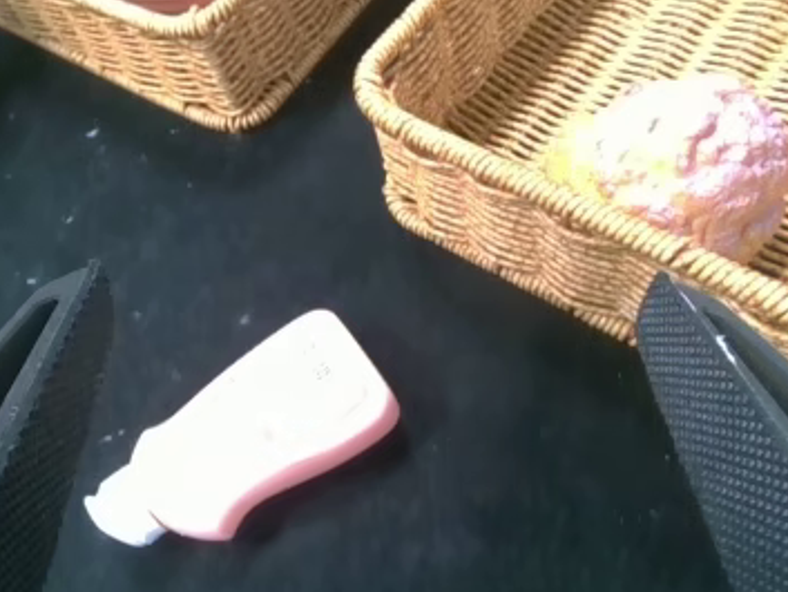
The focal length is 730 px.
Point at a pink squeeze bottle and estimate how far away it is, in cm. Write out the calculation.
Position in the image: (248, 456)
Edges: (115, 538), (367, 357)
Span in pixels = sqrt((367 - 115)^2 + (538 - 357)^2) = 310 px
True span ≈ 11.1 cm
Depth = focal length * true span / span in pixels = 730 * 11.1 / 310 = 26.1 cm
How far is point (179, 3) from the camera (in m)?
0.333
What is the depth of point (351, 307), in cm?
29.9
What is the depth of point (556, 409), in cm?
25.7
